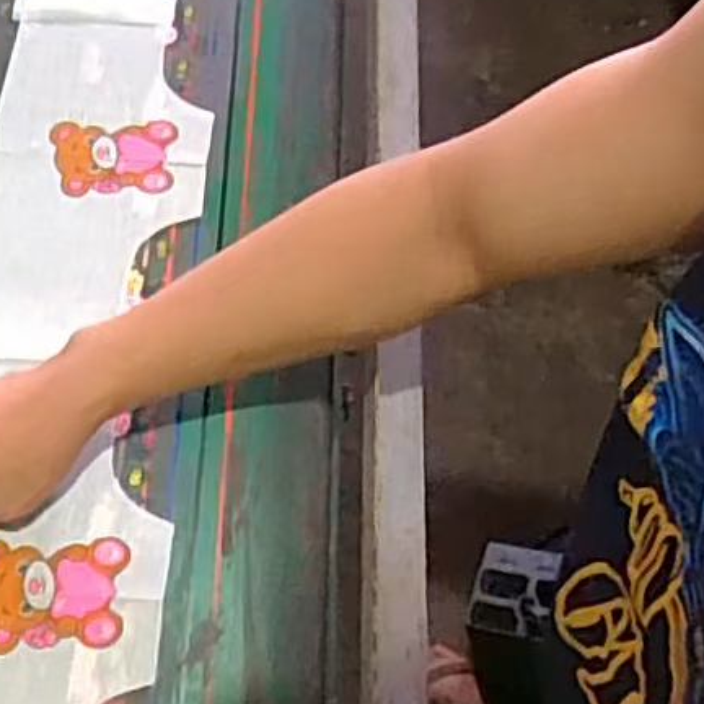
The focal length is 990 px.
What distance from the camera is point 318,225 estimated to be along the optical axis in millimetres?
511

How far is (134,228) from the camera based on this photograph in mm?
653

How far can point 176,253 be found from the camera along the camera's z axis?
0.652m

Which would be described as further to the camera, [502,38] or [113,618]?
[502,38]

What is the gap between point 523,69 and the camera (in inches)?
76.53

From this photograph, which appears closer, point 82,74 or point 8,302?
point 8,302

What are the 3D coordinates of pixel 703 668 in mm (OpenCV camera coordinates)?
(141, 127, 418)

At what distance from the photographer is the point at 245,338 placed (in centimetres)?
51.8

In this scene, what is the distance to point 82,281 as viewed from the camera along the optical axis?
0.635m

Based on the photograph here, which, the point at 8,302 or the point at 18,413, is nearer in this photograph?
the point at 18,413

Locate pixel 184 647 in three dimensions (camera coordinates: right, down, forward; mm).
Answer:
(-93, 163, 556)

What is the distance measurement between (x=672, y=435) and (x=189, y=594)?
0.927 ft

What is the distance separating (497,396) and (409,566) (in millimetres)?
964

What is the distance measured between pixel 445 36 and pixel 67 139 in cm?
135.9

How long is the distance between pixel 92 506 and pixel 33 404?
0.080 meters

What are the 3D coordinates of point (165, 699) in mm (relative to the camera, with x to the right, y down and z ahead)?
(-102, 188, 546)

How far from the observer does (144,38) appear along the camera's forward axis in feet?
2.347

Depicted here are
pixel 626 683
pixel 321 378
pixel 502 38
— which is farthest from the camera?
pixel 502 38

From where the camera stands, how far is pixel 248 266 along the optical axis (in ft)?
1.686

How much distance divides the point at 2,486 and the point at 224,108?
0.315 meters

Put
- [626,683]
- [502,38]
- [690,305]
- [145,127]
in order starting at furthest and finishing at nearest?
[502,38], [145,127], [626,683], [690,305]

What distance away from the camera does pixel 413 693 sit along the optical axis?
569 millimetres

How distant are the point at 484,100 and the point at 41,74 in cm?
132.7
